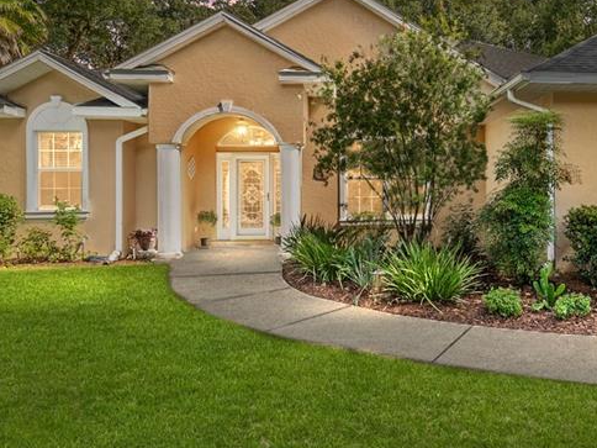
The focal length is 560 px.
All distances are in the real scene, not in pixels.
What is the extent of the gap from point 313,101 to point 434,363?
850 cm

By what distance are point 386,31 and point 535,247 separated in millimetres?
7647

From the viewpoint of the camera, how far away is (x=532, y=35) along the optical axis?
93.2 ft

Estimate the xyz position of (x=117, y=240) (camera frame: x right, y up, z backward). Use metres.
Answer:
(-3.69, -0.29, -13.16)

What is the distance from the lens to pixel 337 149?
959 centimetres

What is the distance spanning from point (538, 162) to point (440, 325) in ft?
10.7

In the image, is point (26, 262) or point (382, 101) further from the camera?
point (26, 262)

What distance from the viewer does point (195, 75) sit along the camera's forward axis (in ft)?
39.4

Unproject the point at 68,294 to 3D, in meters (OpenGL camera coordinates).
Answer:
(-3.20, -0.98, -9.12)

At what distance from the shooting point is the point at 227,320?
287 inches

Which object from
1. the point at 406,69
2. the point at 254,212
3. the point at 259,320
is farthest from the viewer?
the point at 254,212

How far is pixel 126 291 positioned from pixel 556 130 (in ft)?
23.4

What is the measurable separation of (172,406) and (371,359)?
1.82m

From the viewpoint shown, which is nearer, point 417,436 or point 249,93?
point 417,436

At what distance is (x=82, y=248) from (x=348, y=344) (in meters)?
8.74

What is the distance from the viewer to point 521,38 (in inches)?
1129

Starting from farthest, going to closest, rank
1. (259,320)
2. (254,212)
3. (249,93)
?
(254,212), (249,93), (259,320)

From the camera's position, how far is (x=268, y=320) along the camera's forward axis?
23.5 feet

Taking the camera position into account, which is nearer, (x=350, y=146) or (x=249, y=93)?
(x=350, y=146)

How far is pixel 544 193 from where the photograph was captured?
8.06 meters

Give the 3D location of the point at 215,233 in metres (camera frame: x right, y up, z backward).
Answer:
(-1.92, -0.20, -14.84)

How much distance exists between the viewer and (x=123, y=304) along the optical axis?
8318 millimetres

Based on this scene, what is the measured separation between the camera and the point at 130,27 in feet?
102
